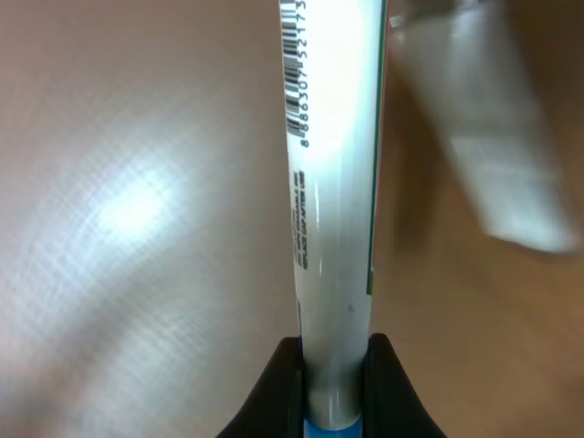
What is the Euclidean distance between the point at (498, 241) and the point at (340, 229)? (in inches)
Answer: Looks like 5.6 inches.
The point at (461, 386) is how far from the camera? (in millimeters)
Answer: Estimated at 199 millimeters.
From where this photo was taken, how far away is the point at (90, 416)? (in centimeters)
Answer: Depth: 20.3 centimeters.
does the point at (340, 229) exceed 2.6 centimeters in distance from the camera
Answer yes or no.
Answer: yes
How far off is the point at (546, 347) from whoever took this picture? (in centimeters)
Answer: I'd say 19.2 centimeters.
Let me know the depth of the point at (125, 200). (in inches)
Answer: 6.7 inches.
